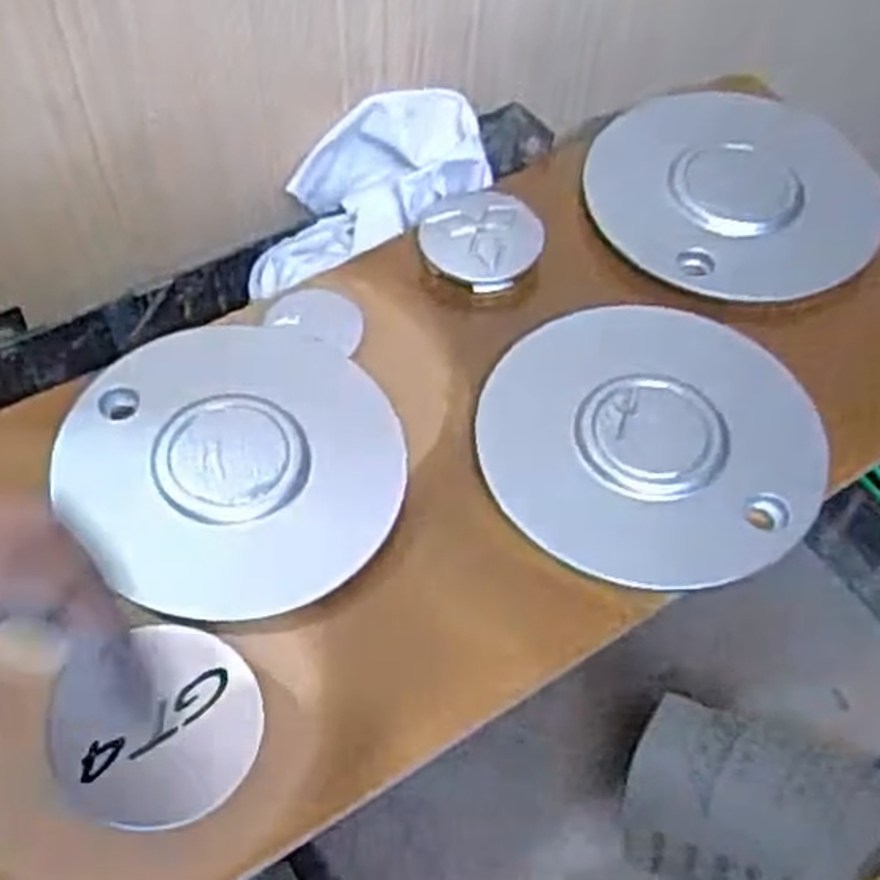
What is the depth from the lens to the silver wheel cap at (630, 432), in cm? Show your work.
Edge pixels: (473, 443), (829, 443)
Real size across the line of sight ~ 15.0 cm
Size in pixels = 829 - 473 = 356 px
Focal length ~ 1070 px
Distance from the camera = focal length * real size / size in pixels = 1070 * 15.0 / 356 = 45.1 cm
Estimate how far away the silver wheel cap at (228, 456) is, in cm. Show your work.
Edge pixels: (48, 474), (409, 474)
Real size across the line of sight ~ 14.9 cm
Size in pixels = 409 - 48 = 361 px
Distance from the camera = focal length * real size / size in pixels = 1070 * 14.9 / 361 = 44.2 cm
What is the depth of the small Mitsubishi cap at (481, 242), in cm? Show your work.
Edge pixels: (417, 242), (545, 242)
Real size across the line of sight ~ 6.2 cm
Size in pixels = 545 - 417 = 128 px
Distance from the camera = focal length * real size / size in pixels = 1070 * 6.2 / 128 = 51.8 cm
